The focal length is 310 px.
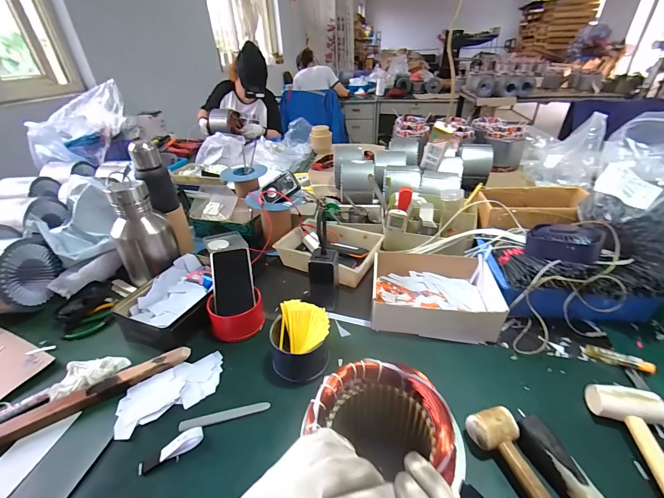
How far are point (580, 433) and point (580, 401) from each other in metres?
0.054

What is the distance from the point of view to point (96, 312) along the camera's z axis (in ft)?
2.195

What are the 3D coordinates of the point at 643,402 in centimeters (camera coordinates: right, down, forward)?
(43.5, 21.4, 42.7)

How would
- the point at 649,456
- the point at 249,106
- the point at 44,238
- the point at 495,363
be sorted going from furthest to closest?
the point at 249,106
the point at 44,238
the point at 495,363
the point at 649,456

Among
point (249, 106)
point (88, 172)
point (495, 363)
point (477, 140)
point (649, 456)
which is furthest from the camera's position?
point (249, 106)

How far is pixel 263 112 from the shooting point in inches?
76.11

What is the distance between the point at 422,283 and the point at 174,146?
1688 millimetres

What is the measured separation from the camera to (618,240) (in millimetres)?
582

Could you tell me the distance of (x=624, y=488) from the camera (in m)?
0.386

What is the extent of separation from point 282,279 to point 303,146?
106.0cm

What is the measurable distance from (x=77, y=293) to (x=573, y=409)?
3.260ft

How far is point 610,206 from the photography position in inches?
23.81

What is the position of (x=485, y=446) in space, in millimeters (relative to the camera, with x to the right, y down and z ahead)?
(203, 261, 405)

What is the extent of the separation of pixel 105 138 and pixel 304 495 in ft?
4.818

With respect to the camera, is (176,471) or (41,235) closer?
(176,471)

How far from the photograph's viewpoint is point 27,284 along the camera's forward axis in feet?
2.188

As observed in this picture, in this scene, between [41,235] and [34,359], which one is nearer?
[34,359]

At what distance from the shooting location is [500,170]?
52.87 inches

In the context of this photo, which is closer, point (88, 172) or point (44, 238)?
point (44, 238)

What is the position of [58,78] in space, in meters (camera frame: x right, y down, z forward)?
(-1.628, -1.014, 1.819)

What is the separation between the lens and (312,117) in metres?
2.579

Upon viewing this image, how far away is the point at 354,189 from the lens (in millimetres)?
1046

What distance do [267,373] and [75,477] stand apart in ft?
0.898
